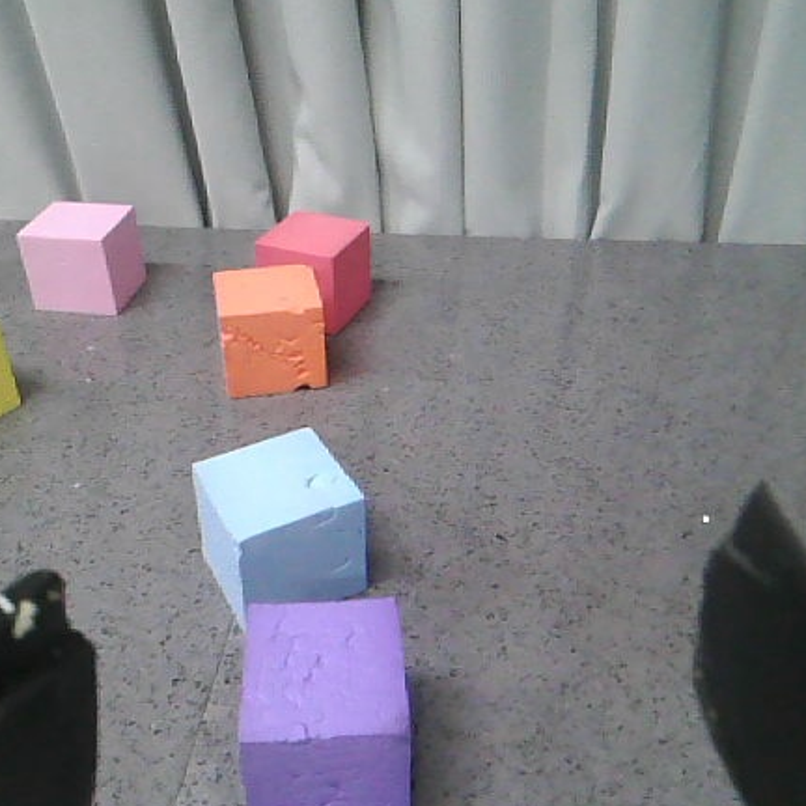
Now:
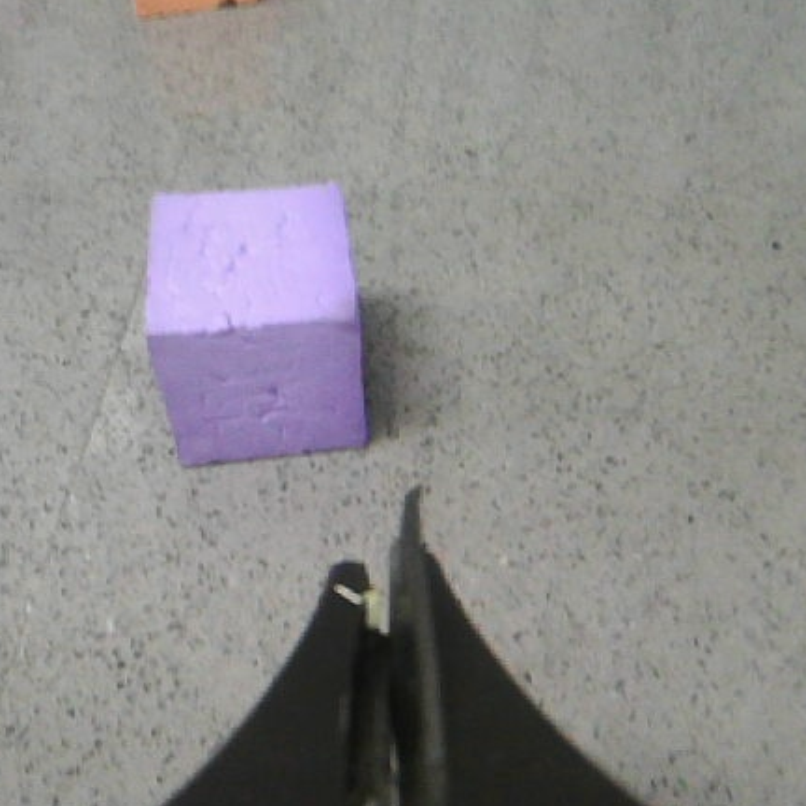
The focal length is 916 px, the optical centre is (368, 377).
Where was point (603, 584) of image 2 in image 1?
out of view
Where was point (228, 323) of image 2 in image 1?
[306, 734]
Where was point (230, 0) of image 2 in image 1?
[305, 386]
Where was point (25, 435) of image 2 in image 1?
[120, 803]
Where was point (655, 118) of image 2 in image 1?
[657, 513]
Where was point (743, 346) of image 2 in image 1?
hidden
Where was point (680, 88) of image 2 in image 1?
[677, 485]
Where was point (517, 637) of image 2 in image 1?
out of view
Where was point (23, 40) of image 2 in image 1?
[135, 414]
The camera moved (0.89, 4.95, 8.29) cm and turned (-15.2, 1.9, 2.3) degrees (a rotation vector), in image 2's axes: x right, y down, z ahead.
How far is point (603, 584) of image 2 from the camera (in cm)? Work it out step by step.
Same point in image 1: out of view, so can't triangulate
Depth: about 25.8 cm
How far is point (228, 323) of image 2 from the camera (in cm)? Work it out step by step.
Same point in image 1: (306, 734)
Lens distortion: small
Corrected for the turn = (306, 734) rotated by (15.2, -1.9, -2.3) degrees = (289, 478)
Disparity in y = 478 - 323 = 155 px
Pixels from centre = 478 - 377 = 101 px
Depth = (focal length * move down - pixels from centre * move ahead) / disparity = (916 * 4.95 - 101 * 8.29) / 155 = (4534.2 - 837.29) / 155 = 3696.91 / 155 = 23.9 cm
